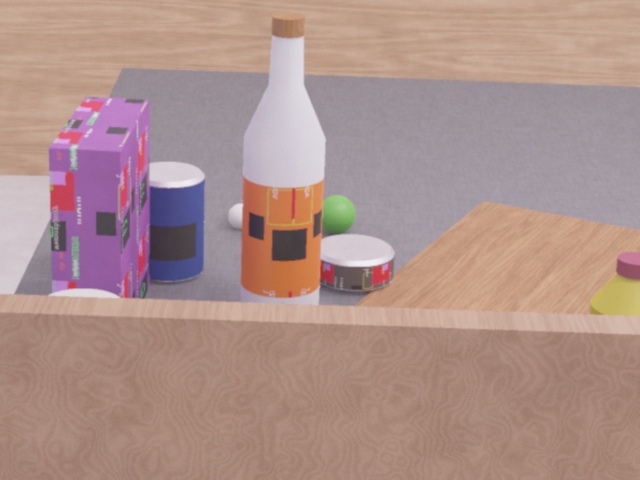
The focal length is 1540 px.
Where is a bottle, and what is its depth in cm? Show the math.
Location: (283, 181)
Opposite edges: (243, 156), (324, 159)
Size in the image = sqrt((324 - 243)^2 + (159 - 156)^2) = 81 px
Actual size ≈ 7.5 cm
Distance = focal length * actual size / size in the image = 1540 * 7.5 / 81 = 142.6 cm
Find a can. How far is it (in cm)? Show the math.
Location: (176, 222)
Opposite edges: (177, 162), (177, 283)
Size in the image = 283 - 162 = 121 px
Actual size ≈ 12.5 cm
Distance = focal length * actual size / size in the image = 1540 * 12.5 / 121 = 159.1 cm
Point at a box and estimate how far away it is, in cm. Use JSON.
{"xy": [101, 199], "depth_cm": 135.7}
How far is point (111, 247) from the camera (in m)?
1.372
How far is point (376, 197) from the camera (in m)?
1.853
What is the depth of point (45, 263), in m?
1.613
